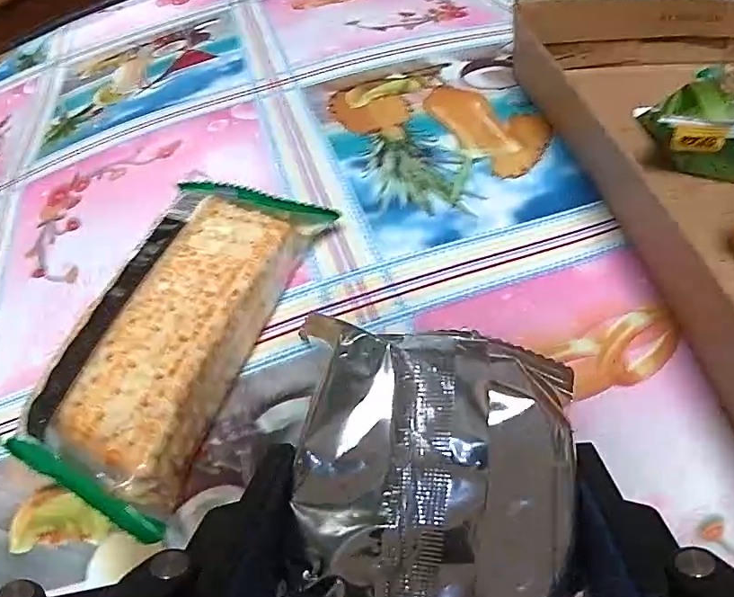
what is distance of point [609, 81] to the camera
(A) 23.9 in (B) 8.9 in (C) 14.6 in
Answer: B
distance from camera to point [361, 196]?
(A) 11.2 in (B) 5.1 in (C) 7.6 in
Answer: C
Please report the distance between the lens and point [488, 424].
(A) 4.1 in (B) 2.2 in (C) 1.2 in
Answer: A
Please report how much more distance separates the camera from point [102, 251] than from point [663, 428].
(A) 2.7 in (B) 1.7 in
Answer: A
So how far away from us is point [561, 379] in this picture?
(A) 1.2 in (B) 4.5 in (C) 2.3 in
Answer: B
Quick one: depth of point [38, 109]?
(A) 11.7 in (B) 23.8 in
Answer: A
Taking depth into account, what's the distance between point [361, 196] and point [561, 379]?
(A) 8.0 in (B) 4.1 in
Answer: B
